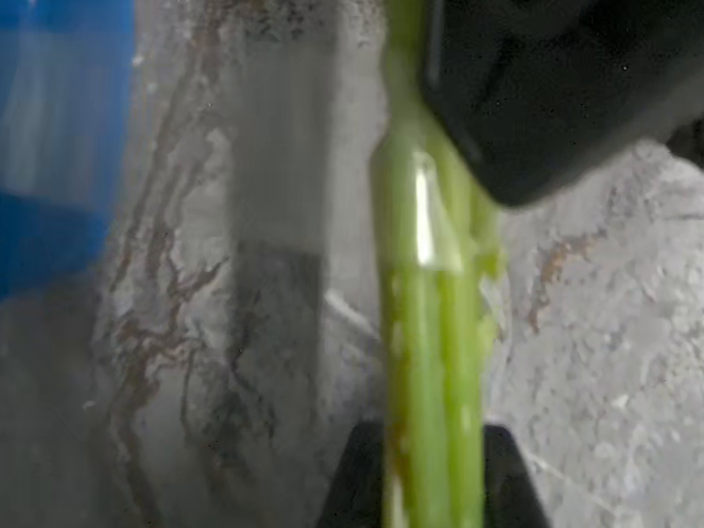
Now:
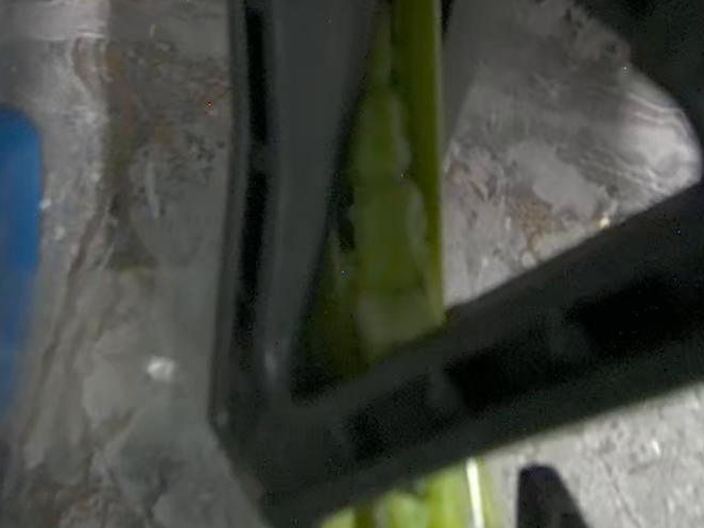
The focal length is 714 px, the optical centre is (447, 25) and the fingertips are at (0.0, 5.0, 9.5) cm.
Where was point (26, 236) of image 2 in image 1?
[118, 88]
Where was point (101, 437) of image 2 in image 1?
[188, 288]
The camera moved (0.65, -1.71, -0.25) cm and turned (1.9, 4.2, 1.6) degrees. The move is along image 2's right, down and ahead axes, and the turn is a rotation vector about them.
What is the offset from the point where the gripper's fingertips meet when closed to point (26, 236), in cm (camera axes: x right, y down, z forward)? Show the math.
Match in image 1: (118, 88)
Lens distortion: small
Without the rotation = (118, 88) rotated by (-1.9, -4.2, -1.6) degrees = (53, 125)
Shift in y = 125 - 236 = -111 px
Pixels from centre = 125 - 25 = 100 px
Depth = (focal length · move down - pixels from centre · move ahead) / shift = (714 · (-1.71) - 100 · (-0.25)) / (-111) = (-1220.94 - (-25)) / (-111) = -1195.94 / (-111) = 10.8 cm
Right of the camera ≈ -6.4 cm
Down from the camera ≈ 3.0 cm
Offset = (right, down, depth) - fingertips = (-6.4, 3.0, 10.8) - (0.0, 5.0, 9.5) = (-6.4, -2.0, 1.3) cm
Is that point where the fingertips would close? no
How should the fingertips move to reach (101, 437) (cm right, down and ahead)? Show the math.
Match in image 1: (188, 288)
Lens distortion: small, but non-square pixels can throw off triangulation
Depth by eye ≈ 12.3 cm
Right of the camera ≈ -6.0 cm
Down from the camera ≈ 6.7 cm
Offset = (right, down, depth) - fingertips = (-6.0, 6.7, 12.3) - (0.0, 5.0, 9.5) = (-6.0, 1.7, 2.8) cm
Is that point where the fingertips would close? no
